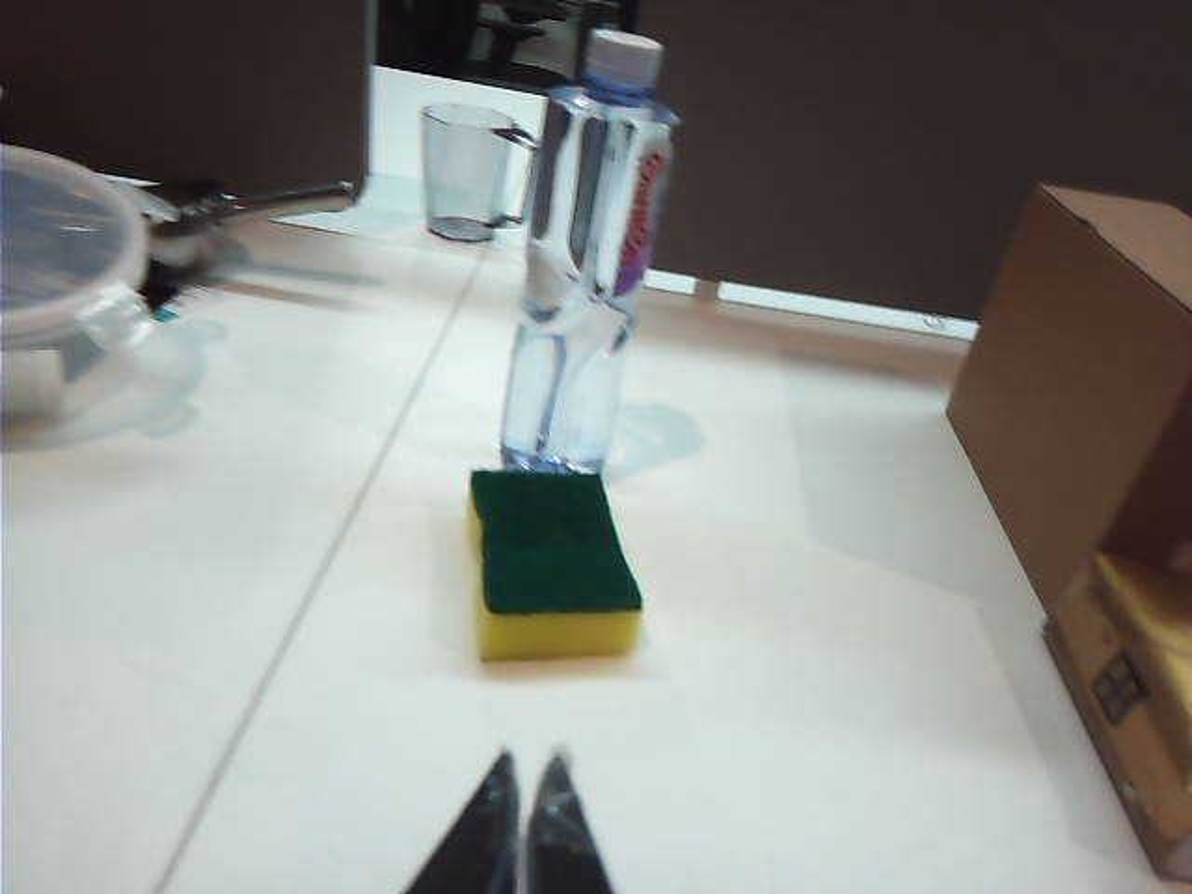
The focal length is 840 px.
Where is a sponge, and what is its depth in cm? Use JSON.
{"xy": [561, 595], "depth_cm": 36.4}
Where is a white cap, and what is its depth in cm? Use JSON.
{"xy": [623, 56], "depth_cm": 36.5}
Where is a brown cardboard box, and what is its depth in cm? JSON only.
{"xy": [1070, 410], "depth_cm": 46.2}
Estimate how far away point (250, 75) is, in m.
0.65
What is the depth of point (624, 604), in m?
0.36
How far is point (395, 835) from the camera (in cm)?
29.2
